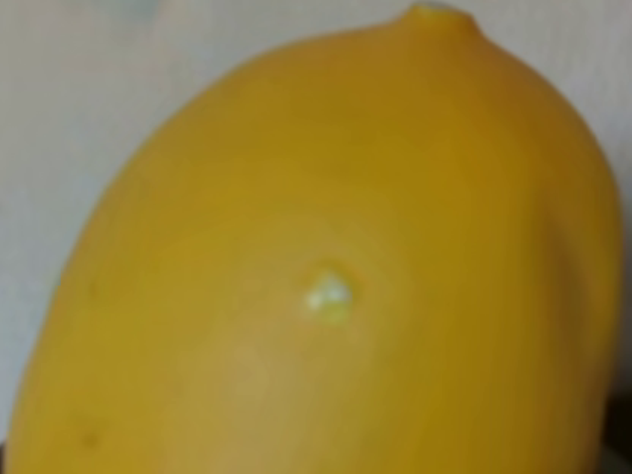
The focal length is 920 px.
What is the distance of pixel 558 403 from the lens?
82 mm

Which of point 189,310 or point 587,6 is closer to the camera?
point 189,310

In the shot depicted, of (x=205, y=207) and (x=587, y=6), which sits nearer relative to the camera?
(x=205, y=207)

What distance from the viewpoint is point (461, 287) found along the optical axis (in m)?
0.08

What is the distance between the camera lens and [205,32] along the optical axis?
214mm

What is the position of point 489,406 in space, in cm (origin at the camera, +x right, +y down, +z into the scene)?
(1.4, 1.4, 7.7)

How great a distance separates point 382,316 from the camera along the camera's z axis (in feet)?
0.24

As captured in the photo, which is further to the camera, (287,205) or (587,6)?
(587,6)

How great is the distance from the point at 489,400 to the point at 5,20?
0.17m

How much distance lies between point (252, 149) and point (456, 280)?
21 millimetres

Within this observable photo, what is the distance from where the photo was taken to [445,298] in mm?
76

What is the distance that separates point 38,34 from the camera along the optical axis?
8.48 inches

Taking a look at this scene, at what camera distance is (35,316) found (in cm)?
23.5

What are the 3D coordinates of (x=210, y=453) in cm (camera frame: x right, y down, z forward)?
(-0.8, 1.7, 7.4)

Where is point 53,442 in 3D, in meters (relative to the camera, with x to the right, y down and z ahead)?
(-0.024, 0.019, 0.082)

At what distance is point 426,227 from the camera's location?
77 mm

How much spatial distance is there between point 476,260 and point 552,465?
2.0cm

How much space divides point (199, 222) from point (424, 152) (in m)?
0.02

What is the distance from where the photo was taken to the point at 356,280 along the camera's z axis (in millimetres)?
75

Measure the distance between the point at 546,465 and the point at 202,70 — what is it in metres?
0.15
